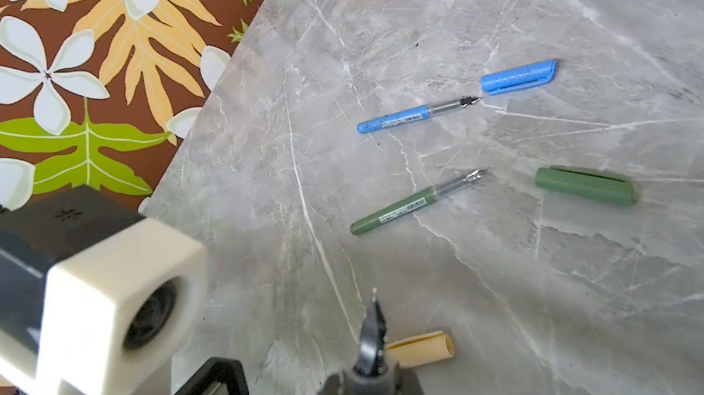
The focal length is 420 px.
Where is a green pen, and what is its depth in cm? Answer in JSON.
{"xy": [440, 190], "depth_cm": 32.9}
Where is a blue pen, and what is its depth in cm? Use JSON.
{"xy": [432, 109], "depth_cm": 37.2}
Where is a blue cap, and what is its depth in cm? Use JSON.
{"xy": [532, 75], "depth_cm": 32.8}
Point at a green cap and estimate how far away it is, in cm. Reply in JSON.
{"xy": [583, 182], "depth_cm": 26.8}
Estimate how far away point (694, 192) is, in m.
0.239
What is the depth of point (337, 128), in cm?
45.0
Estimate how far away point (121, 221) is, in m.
0.109
